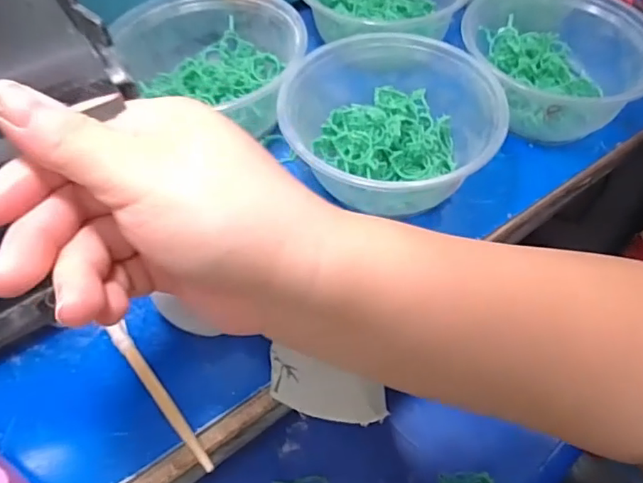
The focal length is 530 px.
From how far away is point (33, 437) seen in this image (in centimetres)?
28.0

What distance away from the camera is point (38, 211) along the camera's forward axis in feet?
0.588

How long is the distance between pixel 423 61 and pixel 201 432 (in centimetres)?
26.6

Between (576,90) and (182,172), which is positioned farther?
(576,90)

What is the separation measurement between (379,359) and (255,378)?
11.3 cm

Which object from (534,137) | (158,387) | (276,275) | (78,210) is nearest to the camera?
(276,275)

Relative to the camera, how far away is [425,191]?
321 millimetres

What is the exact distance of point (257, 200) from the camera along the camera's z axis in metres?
0.169

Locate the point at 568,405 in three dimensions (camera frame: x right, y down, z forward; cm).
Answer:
(10.2, 6.7, 21.3)

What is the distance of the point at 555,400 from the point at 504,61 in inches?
9.95

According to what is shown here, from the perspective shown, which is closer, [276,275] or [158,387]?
[276,275]

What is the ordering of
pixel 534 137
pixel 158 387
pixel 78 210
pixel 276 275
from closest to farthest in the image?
pixel 276 275 → pixel 78 210 → pixel 158 387 → pixel 534 137

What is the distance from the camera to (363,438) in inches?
15.45

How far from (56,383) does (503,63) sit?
34.6cm

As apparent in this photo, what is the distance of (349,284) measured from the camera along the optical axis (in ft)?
0.556

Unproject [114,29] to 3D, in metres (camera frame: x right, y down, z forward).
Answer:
(-0.141, -0.145, 0.375)

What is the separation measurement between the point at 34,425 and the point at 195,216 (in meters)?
0.190

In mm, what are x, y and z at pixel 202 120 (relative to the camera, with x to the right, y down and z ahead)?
(-40, -41, 185)

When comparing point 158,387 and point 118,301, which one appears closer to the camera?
point 118,301

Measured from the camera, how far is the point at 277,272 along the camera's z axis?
16.5 cm

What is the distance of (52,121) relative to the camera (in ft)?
0.556

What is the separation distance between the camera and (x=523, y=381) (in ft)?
0.690

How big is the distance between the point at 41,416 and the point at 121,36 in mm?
247
